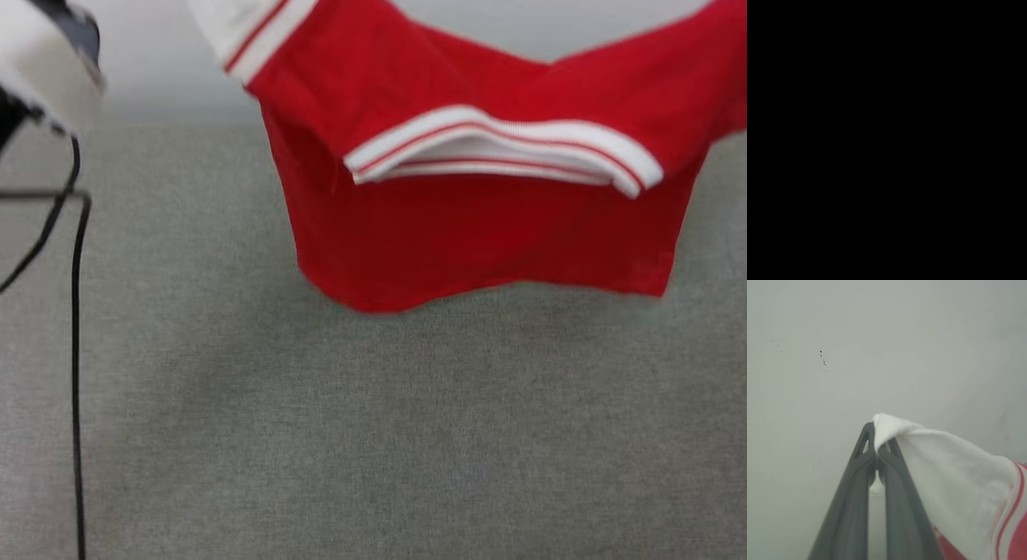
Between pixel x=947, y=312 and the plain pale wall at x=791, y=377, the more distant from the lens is pixel x=947, y=312.
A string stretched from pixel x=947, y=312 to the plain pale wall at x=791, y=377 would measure four hundred seventy-four millimetres.
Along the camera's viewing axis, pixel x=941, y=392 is six hundred one millimetres out.
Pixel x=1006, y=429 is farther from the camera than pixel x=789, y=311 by three hundred forty-eight millimetres.
